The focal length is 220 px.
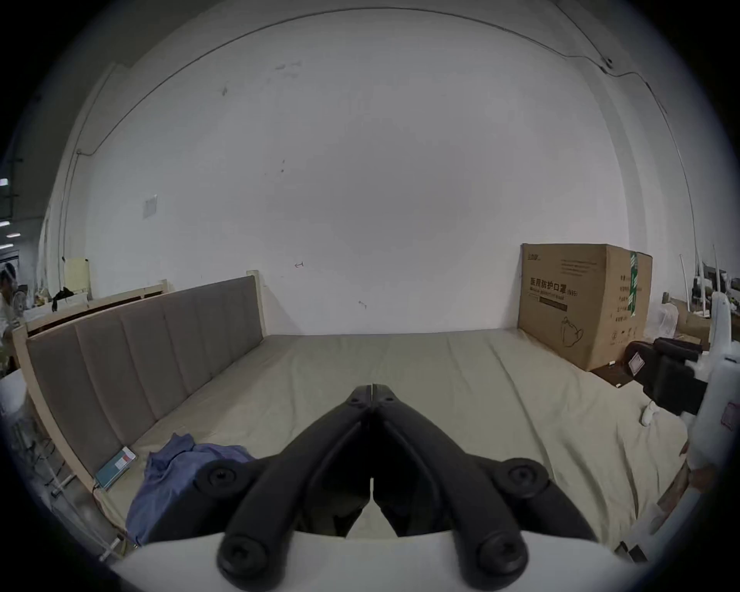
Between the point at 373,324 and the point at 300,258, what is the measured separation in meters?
0.524

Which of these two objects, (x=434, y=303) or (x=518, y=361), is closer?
(x=518, y=361)

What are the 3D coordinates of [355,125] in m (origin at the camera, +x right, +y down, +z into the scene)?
(-0.078, -0.934, 0.958)

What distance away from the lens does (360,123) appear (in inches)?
37.58

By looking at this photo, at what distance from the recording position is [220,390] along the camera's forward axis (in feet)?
1.985

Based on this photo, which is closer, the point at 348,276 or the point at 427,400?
the point at 427,400

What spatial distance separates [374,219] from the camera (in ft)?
3.473

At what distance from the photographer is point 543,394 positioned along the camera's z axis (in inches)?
19.67

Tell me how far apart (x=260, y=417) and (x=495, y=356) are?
2.897ft

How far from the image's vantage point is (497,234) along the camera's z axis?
103.7cm

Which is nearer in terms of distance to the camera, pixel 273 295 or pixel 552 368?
pixel 552 368

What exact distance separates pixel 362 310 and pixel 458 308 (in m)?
0.518

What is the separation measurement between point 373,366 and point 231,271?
993 mm

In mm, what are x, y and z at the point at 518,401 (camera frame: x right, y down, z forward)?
(435, 306, 499)

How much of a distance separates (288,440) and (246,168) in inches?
53.31

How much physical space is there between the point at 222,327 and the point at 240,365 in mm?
180

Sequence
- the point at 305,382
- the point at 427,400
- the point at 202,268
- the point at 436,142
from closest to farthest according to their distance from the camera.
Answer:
the point at 427,400 < the point at 305,382 < the point at 436,142 < the point at 202,268

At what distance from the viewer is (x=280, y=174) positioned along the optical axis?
1.025 meters

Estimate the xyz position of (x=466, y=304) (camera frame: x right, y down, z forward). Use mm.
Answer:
(520, 38, 1118)

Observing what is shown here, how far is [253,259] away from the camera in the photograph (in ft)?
3.672

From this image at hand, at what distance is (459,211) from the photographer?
3.369ft

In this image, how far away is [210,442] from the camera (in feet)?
1.211

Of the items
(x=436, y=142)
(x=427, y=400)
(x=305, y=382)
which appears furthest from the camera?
(x=436, y=142)
